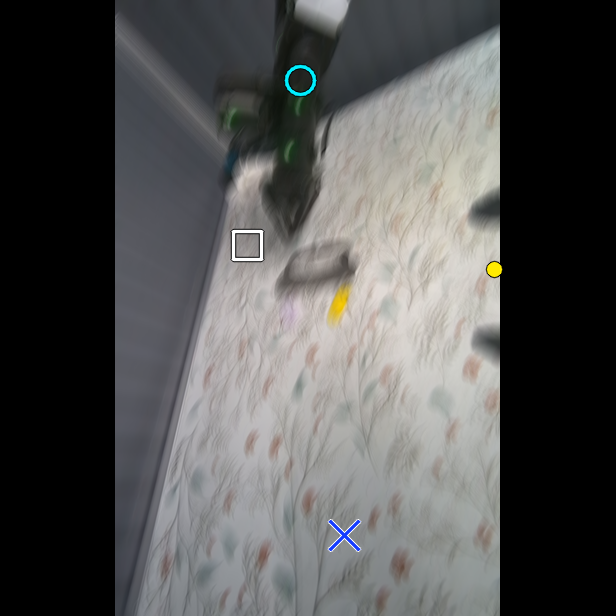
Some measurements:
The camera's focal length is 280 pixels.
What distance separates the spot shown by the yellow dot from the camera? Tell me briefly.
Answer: The spot shown by the yellow dot sits about 34.6 centimeters away.
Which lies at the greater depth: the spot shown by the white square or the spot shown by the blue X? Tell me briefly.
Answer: the spot shown by the white square
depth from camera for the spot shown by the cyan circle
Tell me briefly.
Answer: Estimated at 31.9 centimeters.
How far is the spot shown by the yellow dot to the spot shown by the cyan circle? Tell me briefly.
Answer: The distance is about 32.3 centimeters.
